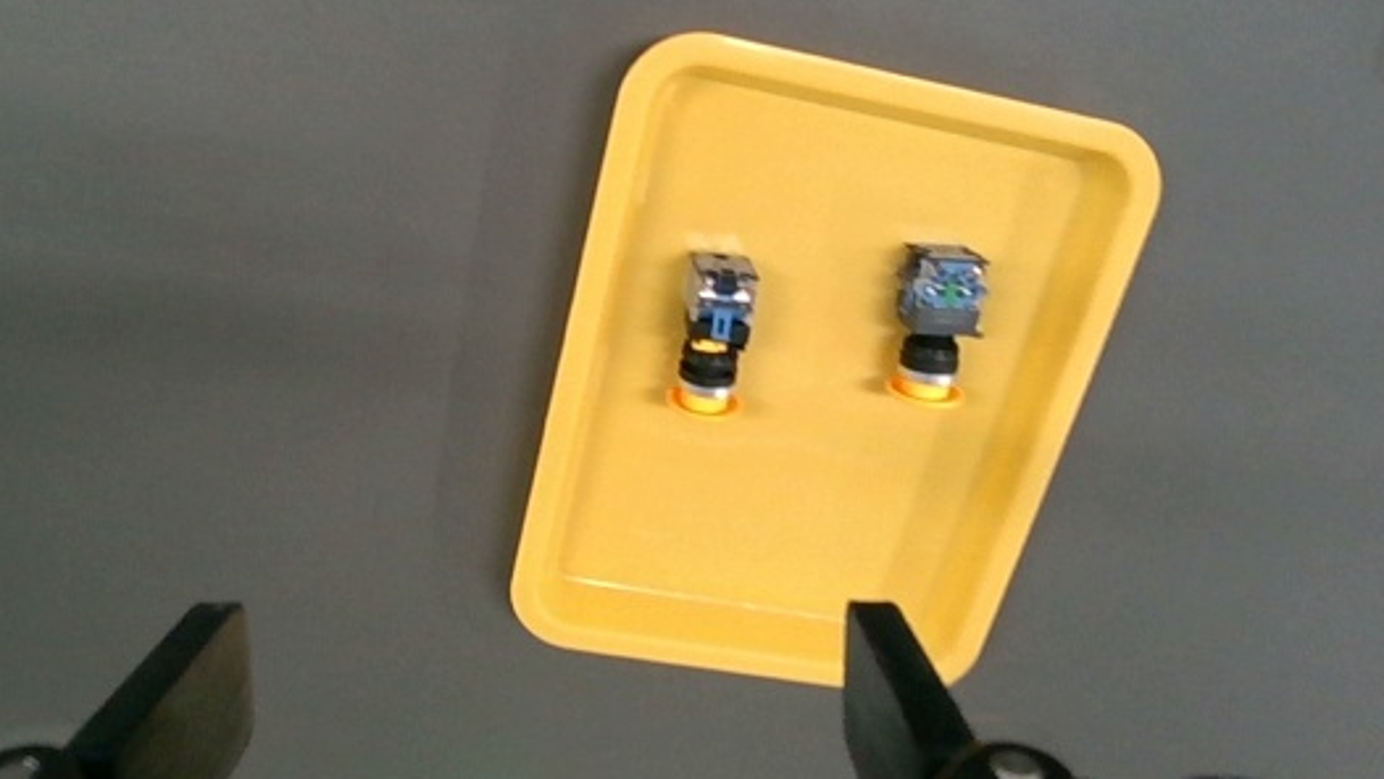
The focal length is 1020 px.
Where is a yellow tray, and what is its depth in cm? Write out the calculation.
Position in the image: (701, 540)
Edges: (570, 324), (1065, 434)
Span in pixels = sqrt((1065 - 570)^2 + (434 - 324)^2) = 507 px
Real span ≈ 26.3 cm
Distance = focal length * real span / span in pixels = 1020 * 26.3 / 507 = 52.9 cm
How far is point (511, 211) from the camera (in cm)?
50.3
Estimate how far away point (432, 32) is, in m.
0.474
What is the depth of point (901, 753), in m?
0.119
